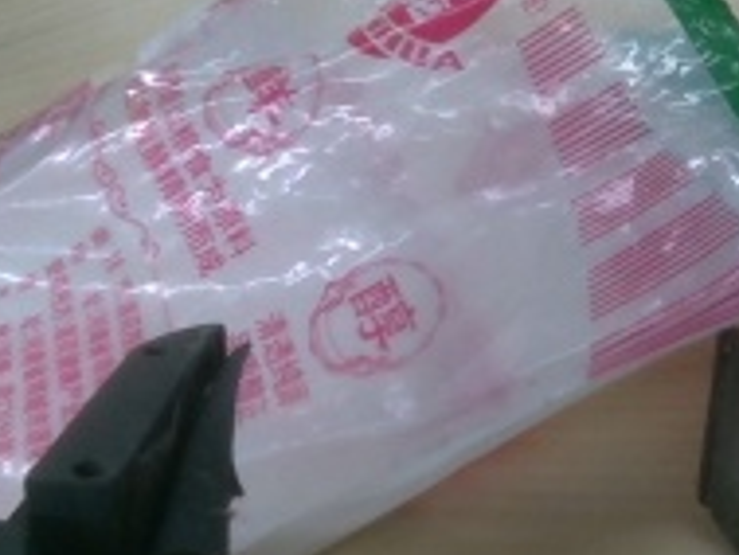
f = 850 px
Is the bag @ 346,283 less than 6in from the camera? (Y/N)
Y
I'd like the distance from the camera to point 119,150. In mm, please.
Approx. 142mm
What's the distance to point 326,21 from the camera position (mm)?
Approx. 132mm
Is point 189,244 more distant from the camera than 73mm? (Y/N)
Y
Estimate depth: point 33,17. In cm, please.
Approx. 34cm
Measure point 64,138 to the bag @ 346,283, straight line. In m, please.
Approx. 0.08m
